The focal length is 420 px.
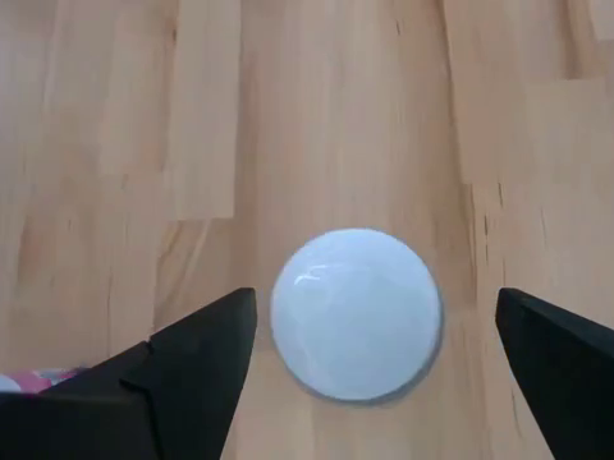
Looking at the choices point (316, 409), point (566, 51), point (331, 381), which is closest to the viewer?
point (331, 381)

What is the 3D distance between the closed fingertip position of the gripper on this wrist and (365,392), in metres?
0.026

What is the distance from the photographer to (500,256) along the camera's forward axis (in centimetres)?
22.6

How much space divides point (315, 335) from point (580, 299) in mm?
175

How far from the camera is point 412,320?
0.378ft

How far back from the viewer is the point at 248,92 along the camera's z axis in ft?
0.915

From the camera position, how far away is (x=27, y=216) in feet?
0.924

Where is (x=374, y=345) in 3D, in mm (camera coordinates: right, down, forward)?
(19, 32, 115)

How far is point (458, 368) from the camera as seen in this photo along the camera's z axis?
0.707 feet

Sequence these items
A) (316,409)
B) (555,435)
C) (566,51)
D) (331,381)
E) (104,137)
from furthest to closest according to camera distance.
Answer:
(104,137)
(566,51)
(316,409)
(331,381)
(555,435)

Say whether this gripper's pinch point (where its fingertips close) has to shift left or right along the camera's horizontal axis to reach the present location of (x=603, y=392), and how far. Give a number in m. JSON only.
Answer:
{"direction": "right", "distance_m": 0.031}

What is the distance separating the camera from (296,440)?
220mm

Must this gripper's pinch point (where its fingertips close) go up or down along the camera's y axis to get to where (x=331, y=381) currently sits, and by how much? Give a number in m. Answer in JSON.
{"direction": "down", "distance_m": 0.023}

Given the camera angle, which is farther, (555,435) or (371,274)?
(371,274)

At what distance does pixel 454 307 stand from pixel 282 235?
10.7 cm

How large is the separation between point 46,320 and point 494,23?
1.104 feet

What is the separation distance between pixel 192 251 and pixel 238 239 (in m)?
0.029

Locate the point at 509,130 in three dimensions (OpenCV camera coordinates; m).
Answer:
(0.123, -0.060, 0.243)

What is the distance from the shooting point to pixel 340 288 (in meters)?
0.120

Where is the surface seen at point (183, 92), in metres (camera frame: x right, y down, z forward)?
(-0.082, -0.092, 0.287)

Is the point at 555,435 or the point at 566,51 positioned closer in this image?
the point at 555,435

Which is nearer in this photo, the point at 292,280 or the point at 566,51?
the point at 292,280

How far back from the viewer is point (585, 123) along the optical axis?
0.237 meters

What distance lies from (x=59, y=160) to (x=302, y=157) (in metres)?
0.163

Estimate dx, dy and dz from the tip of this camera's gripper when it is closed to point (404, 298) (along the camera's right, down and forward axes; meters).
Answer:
(0.008, 0.000, 0.009)

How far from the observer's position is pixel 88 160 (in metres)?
0.285

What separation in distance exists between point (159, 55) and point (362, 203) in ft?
0.587
